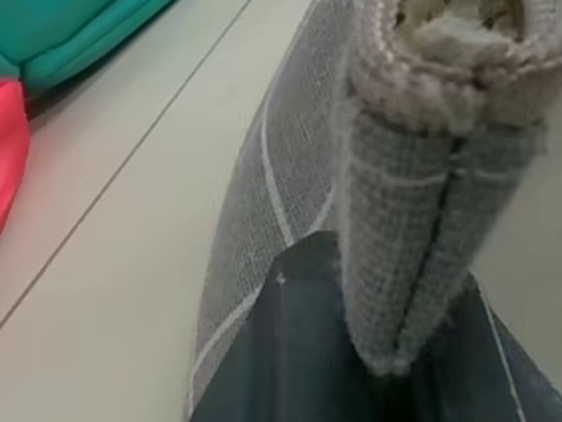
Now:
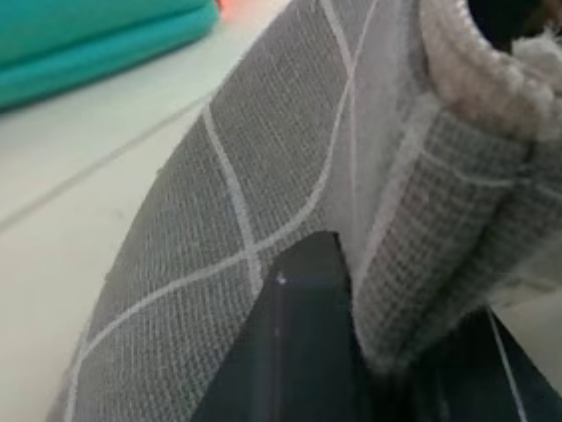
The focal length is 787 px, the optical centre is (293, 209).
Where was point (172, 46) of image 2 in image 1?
out of view
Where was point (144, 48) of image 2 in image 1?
out of view
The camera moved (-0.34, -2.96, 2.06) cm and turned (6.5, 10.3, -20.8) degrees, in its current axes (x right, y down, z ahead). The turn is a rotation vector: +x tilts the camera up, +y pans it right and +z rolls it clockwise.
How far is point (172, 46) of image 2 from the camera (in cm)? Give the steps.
Same point in image 1: out of view, so can't triangulate
Depth ≈ 43.7 cm
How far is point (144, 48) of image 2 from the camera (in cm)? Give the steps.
Same point in image 1: out of view, so can't triangulate
Depth ≈ 42.3 cm
